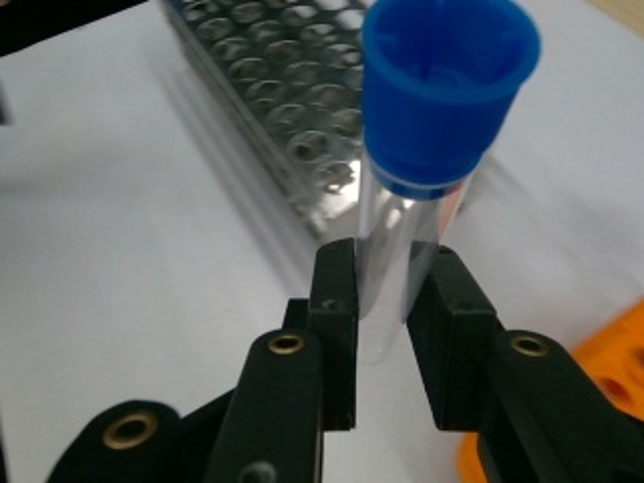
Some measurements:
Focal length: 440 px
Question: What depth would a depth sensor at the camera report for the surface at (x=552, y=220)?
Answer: ~0.262 m.

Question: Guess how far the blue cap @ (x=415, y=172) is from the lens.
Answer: ~0.049 m.

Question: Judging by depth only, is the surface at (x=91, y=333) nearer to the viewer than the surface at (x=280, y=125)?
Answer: No.

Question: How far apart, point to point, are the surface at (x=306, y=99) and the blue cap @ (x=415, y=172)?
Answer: ~0.194 m.

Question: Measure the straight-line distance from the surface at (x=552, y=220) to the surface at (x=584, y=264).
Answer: ~0.032 m.

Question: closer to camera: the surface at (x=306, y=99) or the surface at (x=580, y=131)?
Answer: The surface at (x=306, y=99).

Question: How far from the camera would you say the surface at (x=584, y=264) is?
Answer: ~0.246 m.

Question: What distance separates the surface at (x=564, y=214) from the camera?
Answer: ~0.263 m.

